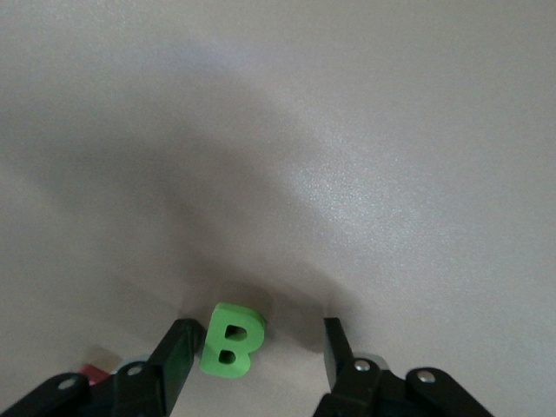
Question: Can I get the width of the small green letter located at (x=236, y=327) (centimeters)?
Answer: 2.3 cm

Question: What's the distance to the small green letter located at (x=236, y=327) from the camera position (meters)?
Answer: 0.153 m

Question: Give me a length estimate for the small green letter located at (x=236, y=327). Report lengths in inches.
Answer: 1.3 in

